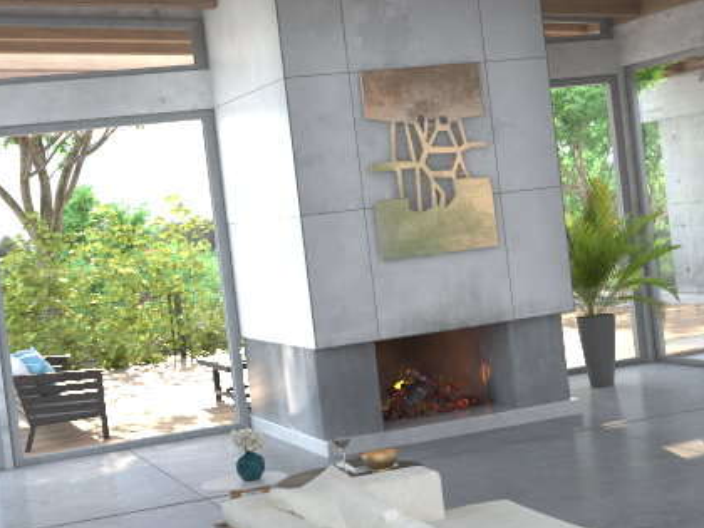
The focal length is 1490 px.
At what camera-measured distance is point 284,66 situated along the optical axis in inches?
408

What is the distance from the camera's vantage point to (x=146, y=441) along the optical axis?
12177 millimetres

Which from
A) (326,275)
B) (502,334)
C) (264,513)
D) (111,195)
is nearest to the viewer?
(264,513)

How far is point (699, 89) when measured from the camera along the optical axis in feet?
40.8

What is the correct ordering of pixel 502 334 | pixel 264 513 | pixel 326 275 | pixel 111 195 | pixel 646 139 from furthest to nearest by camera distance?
pixel 646 139
pixel 111 195
pixel 502 334
pixel 326 275
pixel 264 513

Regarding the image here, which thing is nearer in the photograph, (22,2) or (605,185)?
(22,2)

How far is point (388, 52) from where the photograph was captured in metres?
10.6

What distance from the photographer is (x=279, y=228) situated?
431 inches

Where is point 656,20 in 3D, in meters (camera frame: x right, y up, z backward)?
(2.65, 2.11, -12.82)

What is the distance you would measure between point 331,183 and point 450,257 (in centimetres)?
104

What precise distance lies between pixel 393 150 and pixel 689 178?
341cm

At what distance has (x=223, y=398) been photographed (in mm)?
12428

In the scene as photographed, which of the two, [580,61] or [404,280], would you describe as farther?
[580,61]

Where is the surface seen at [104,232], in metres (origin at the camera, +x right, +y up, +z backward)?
(-2.00, 0.26, -12.12)

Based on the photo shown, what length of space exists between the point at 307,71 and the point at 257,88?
0.73m

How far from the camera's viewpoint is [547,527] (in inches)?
243

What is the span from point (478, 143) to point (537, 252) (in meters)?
0.93

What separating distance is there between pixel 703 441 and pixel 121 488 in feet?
12.9

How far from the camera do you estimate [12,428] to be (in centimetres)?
1185

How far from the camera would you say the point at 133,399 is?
480 inches

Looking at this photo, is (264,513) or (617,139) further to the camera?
(617,139)

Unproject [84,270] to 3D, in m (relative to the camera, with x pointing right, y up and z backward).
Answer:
(-2.15, -0.05, -12.07)

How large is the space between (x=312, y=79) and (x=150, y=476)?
3.03 meters
